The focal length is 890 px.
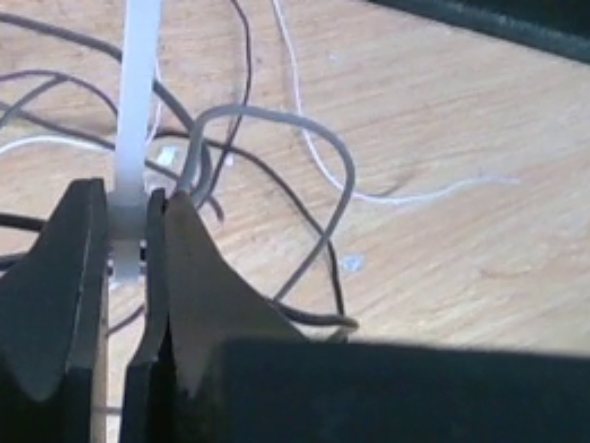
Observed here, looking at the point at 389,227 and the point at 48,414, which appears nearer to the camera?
the point at 48,414

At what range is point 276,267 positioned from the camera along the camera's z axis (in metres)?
0.434

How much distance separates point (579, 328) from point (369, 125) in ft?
0.624

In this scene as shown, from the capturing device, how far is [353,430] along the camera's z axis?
0.112 ft

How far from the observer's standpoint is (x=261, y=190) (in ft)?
1.423

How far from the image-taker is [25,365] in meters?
0.074

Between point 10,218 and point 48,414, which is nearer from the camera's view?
point 48,414

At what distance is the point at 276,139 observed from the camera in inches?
17.49

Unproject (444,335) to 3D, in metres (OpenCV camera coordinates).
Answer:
(0.076, 0.059, 0.500)

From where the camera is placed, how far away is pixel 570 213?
0.585 metres

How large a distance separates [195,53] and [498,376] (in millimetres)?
396

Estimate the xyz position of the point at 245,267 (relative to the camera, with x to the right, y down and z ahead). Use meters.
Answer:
(-0.024, 0.021, 0.422)

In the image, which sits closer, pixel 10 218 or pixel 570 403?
pixel 570 403

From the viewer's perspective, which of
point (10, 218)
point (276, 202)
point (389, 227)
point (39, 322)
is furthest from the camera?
point (389, 227)

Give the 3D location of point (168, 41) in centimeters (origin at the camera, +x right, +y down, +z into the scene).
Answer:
(-5.9, -8.4, 40.8)

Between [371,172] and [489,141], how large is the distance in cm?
10.0

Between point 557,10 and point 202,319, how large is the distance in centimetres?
5.9

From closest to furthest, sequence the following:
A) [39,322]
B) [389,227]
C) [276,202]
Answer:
[39,322] < [276,202] < [389,227]

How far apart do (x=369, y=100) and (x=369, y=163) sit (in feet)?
0.115

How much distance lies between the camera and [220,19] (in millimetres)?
431

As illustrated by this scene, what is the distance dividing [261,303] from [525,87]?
511 millimetres

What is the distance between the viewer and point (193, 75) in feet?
1.367

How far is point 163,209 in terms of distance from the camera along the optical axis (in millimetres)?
128
